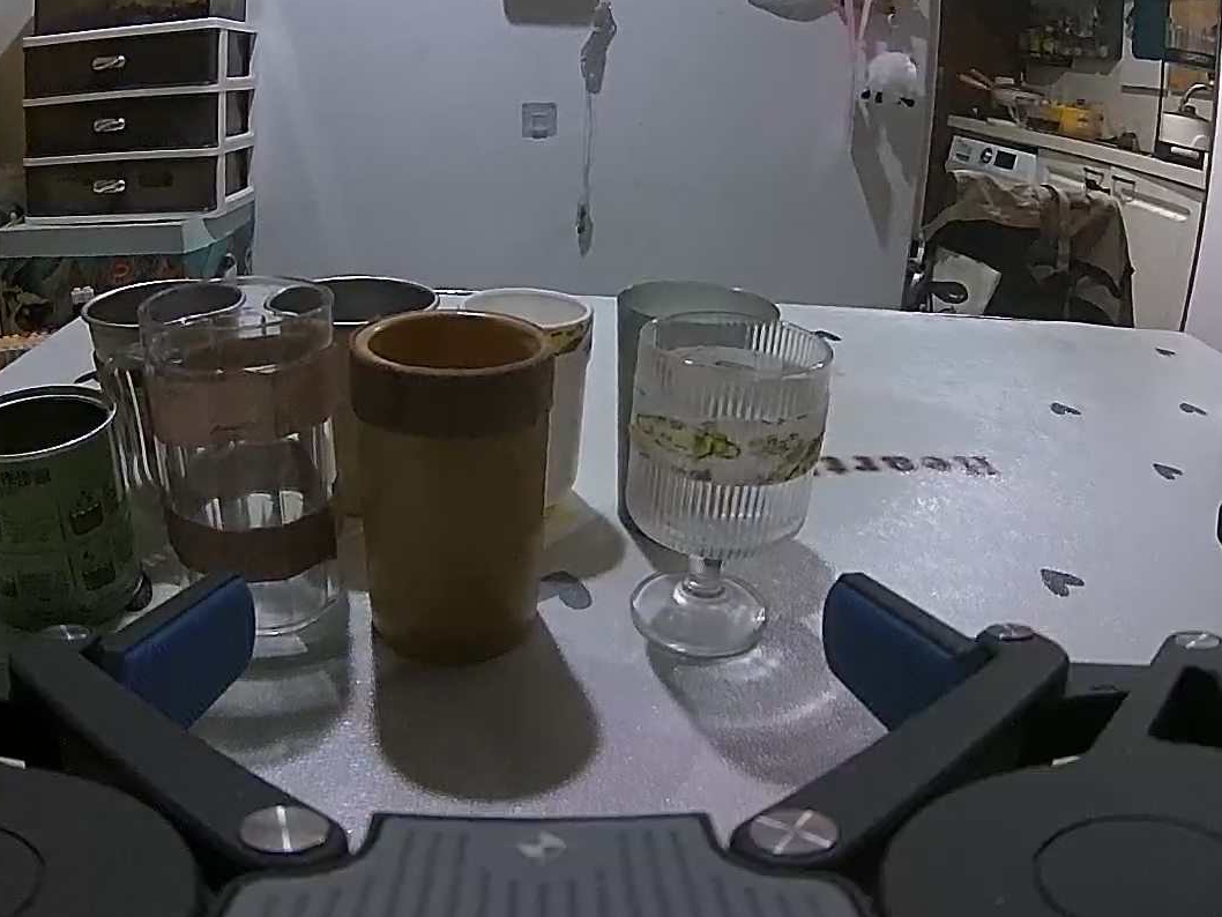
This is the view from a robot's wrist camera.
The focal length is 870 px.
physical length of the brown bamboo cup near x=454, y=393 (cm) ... 13.5
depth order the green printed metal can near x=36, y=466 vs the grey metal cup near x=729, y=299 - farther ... grey metal cup
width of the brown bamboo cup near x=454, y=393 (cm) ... 6.4
